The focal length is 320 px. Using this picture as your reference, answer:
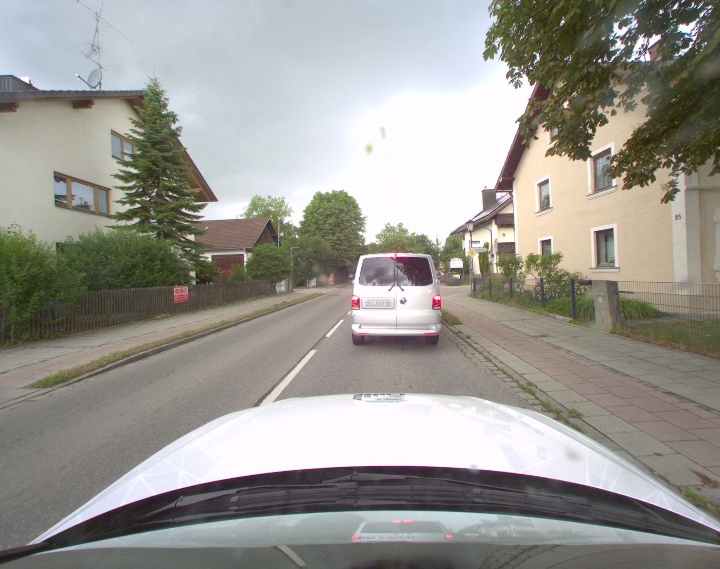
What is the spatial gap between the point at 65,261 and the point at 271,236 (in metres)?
37.7

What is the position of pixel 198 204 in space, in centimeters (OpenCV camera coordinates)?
(-704, -347, 1417)

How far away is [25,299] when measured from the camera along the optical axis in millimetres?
7116

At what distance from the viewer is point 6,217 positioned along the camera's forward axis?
1091 centimetres

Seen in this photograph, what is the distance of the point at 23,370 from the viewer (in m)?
5.54

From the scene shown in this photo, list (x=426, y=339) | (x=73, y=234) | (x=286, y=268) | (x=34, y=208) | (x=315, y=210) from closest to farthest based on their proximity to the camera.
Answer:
(x=426, y=339) → (x=34, y=208) → (x=73, y=234) → (x=286, y=268) → (x=315, y=210)

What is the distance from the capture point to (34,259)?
7.31 metres

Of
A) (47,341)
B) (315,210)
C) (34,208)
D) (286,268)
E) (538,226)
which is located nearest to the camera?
(47,341)

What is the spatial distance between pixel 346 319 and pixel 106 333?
21.7ft

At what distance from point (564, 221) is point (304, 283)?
2629 cm

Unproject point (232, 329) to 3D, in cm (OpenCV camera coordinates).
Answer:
(-362, 126, 931)

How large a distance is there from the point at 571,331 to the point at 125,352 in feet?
30.7

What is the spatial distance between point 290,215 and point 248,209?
5.71 m

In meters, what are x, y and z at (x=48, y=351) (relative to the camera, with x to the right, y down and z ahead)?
(-6.13, 1.29, 6.64)

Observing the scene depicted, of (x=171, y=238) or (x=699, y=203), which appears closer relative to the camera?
(x=699, y=203)

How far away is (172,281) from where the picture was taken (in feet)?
41.0

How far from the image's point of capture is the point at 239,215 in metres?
47.2

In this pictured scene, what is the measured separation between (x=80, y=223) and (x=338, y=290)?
64.3 feet

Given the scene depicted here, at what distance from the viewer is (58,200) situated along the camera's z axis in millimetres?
13078

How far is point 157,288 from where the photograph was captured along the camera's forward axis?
11399 millimetres

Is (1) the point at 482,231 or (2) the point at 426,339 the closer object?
(2) the point at 426,339

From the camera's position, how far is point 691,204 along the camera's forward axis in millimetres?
8178

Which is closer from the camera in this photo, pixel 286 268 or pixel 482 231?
pixel 286 268
